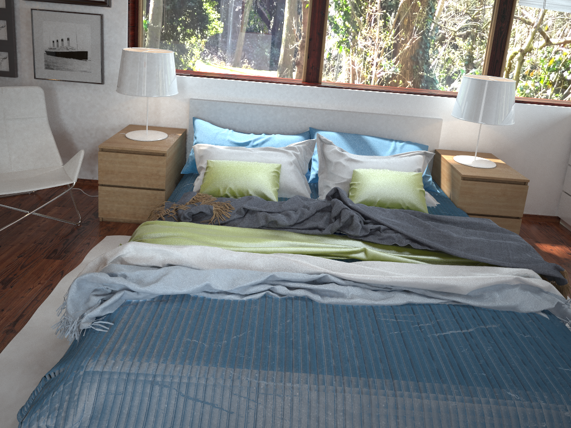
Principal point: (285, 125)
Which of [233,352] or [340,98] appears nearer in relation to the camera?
[233,352]

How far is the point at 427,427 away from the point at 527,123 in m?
2.74

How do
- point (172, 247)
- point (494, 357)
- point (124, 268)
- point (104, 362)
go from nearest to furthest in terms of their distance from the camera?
point (104, 362)
point (494, 357)
point (124, 268)
point (172, 247)

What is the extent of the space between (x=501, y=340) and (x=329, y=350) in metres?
0.66

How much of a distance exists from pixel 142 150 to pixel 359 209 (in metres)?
1.42

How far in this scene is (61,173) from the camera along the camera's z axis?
10.2ft

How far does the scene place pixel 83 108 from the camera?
11.9 feet

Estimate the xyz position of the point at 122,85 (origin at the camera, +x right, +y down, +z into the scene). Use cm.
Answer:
(-105, -26, 312)

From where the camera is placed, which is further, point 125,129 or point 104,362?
point 125,129

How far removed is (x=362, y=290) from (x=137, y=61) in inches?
77.7

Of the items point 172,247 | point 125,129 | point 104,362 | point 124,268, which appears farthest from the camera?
point 125,129

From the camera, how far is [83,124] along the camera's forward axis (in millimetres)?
3662

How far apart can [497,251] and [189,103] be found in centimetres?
227

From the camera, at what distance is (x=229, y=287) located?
1.92 m

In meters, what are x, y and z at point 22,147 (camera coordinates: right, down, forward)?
(-1.73, 0.14, 3.20)

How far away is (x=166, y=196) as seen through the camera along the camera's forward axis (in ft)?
10.3

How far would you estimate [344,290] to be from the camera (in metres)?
1.95

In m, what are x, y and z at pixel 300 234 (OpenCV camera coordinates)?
(0.07, 0.53, 2.36)

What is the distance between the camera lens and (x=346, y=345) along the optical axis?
170 cm

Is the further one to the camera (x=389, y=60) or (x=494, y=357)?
(x=389, y=60)

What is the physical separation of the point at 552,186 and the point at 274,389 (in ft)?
10.1

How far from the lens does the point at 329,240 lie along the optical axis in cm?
232

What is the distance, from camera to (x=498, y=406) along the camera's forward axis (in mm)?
1494
